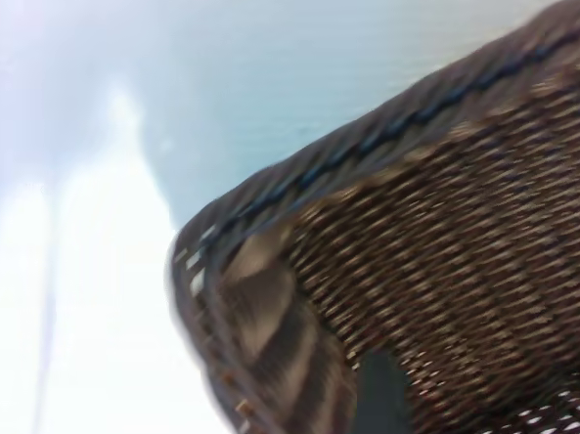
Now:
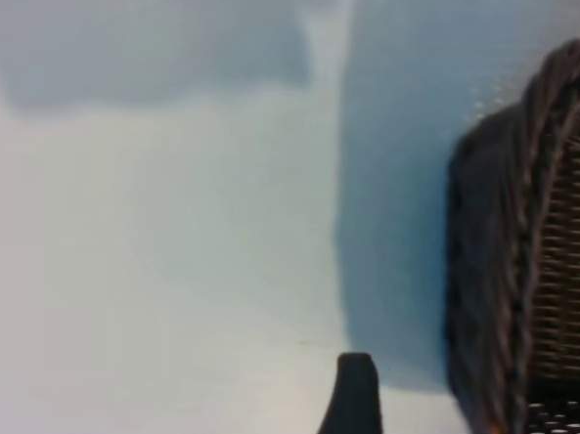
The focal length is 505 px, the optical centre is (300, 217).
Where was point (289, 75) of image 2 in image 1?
out of view
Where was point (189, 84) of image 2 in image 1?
out of view
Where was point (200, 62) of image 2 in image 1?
out of view
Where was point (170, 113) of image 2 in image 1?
out of view
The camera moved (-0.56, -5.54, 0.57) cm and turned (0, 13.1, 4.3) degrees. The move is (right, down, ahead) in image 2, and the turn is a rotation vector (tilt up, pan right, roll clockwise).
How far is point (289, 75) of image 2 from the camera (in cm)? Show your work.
In image 1: out of view, so can't triangulate
Depth ≈ 21.5 cm
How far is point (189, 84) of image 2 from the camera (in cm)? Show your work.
In image 1: out of view, so can't triangulate
Depth ≈ 20.5 cm
